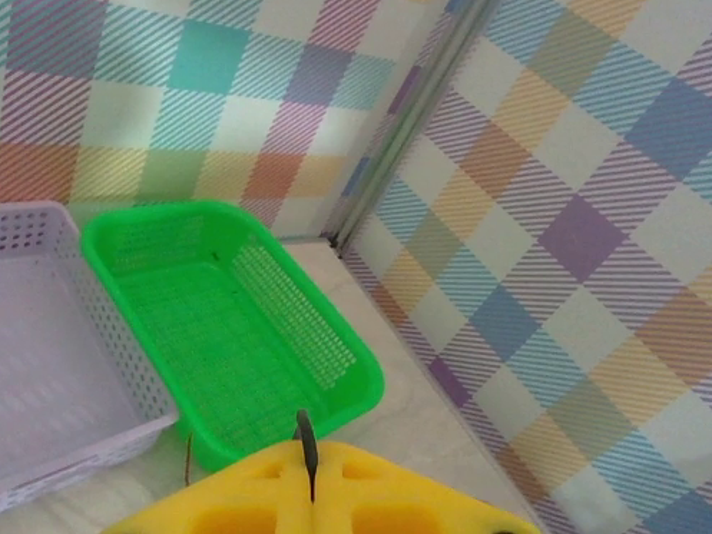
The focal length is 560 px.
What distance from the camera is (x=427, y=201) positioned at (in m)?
0.960

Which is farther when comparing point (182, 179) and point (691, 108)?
point (182, 179)

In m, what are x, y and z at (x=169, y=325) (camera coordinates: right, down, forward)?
(-0.243, 0.077, 0.715)

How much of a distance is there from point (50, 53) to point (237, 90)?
23.4 centimetres

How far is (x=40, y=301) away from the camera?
648 millimetres

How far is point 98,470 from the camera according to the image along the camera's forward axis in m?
0.540

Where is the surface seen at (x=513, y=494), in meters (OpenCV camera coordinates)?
(0.216, 0.314, 0.796)

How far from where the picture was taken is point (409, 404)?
2.712ft

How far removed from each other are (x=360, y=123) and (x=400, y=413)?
0.453 m

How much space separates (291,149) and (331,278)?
23.2 centimetres

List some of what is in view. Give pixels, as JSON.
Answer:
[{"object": "thin black cable", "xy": [305, 438]}]

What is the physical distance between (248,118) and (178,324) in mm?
296

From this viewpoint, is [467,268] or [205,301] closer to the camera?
[205,301]

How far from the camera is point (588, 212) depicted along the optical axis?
2.544 feet

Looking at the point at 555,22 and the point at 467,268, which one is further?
the point at 467,268

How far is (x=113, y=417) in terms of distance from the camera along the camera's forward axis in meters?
0.590

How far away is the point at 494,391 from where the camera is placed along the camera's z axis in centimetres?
89.7

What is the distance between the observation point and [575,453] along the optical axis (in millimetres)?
815
